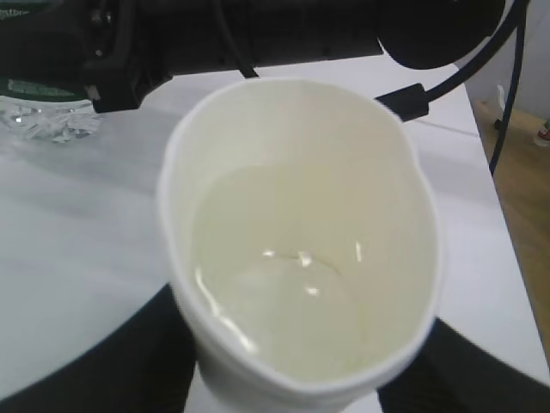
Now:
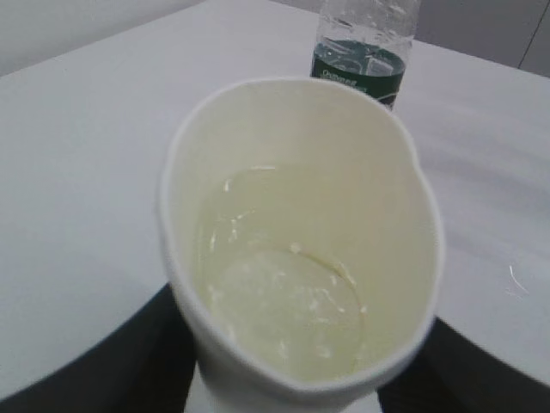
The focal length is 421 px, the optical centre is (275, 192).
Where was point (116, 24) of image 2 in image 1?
out of view
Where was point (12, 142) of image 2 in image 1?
out of view
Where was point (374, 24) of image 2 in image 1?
out of view
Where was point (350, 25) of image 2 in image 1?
out of view
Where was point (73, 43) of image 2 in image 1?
out of view
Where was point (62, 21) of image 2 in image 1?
out of view
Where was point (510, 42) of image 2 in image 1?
out of view
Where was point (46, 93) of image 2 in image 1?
out of view
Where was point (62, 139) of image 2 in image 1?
out of view
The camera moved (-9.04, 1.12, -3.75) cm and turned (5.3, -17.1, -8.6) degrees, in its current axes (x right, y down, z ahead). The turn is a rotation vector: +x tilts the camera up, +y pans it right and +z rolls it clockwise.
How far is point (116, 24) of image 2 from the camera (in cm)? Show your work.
Match in image 1: out of view, so can't triangulate
Depth by eye ≈ 48.8 cm
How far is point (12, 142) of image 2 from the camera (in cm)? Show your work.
Match in image 1: out of view, so can't triangulate
Depth by eye ≈ 31.0 cm
